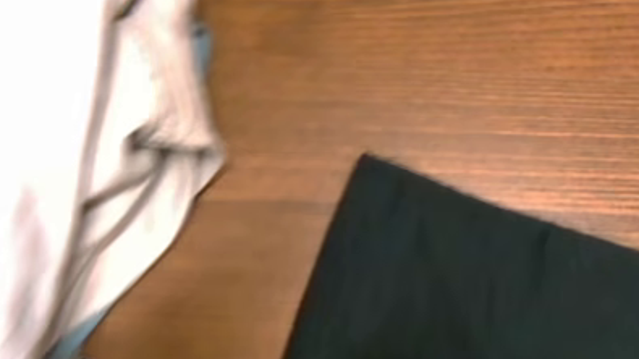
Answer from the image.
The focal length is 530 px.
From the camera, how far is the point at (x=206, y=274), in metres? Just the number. 0.270
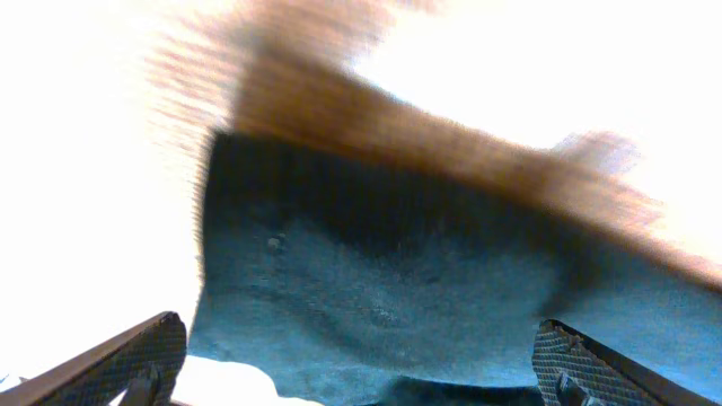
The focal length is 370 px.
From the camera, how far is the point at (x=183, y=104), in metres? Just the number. 0.109
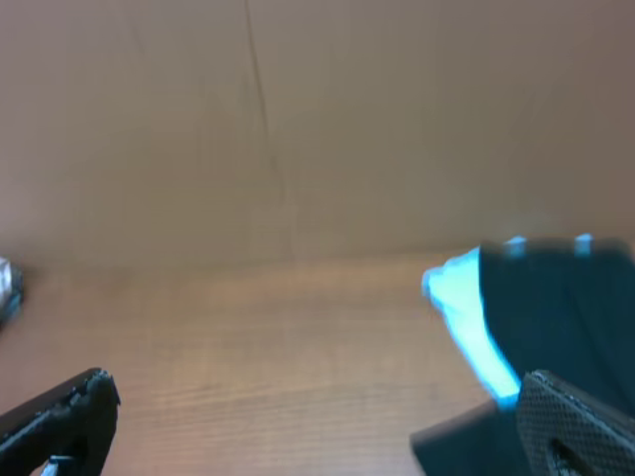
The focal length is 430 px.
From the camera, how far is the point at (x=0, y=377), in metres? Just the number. 0.595
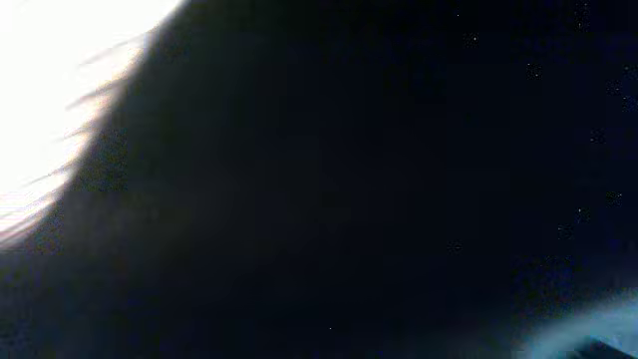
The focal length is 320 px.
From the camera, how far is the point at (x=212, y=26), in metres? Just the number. 0.078
